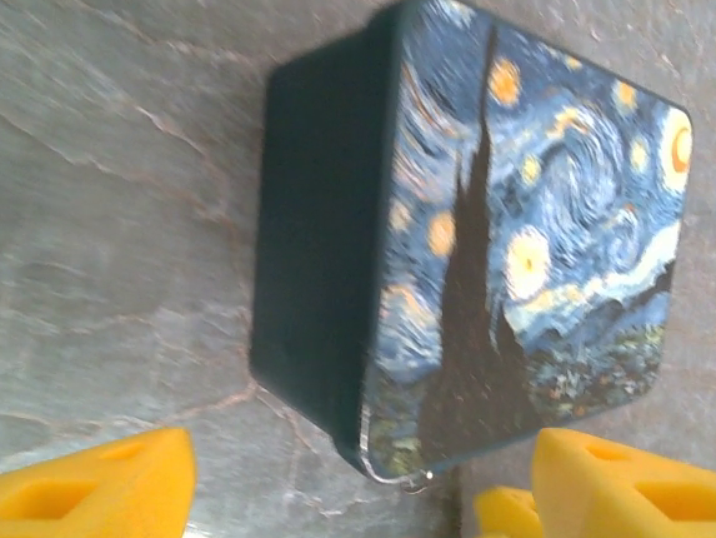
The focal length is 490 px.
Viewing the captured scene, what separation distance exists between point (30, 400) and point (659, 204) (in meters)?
0.239

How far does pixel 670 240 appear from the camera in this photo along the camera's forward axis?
0.215m

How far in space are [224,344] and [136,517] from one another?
0.107 meters

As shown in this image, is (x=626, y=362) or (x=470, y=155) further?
(x=626, y=362)

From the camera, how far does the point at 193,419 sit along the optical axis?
17.4 cm

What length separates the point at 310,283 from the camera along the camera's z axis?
0.148 m

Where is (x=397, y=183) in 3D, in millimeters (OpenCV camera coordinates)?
(10, -21, 120)

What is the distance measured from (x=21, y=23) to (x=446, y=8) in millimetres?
113

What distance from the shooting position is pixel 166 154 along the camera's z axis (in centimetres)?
15.8

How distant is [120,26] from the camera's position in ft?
0.477

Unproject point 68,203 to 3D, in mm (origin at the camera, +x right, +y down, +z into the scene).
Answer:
(-85, -19, 143)

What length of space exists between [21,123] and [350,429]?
12.2 centimetres

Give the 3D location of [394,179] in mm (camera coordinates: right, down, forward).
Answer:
(9, -22, 119)

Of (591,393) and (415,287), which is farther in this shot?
(591,393)

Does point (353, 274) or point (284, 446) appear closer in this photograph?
point (353, 274)

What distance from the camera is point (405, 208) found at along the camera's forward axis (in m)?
0.123

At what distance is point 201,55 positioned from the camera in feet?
0.526

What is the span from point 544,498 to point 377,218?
0.227 feet

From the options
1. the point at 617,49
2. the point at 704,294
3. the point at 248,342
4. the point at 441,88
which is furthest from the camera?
the point at 704,294

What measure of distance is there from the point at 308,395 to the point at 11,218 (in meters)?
0.097

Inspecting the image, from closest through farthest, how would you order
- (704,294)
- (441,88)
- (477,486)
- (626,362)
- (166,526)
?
(166,526) → (441,88) → (626,362) → (477,486) → (704,294)

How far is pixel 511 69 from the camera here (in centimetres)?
13.7

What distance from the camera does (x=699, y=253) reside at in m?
0.429
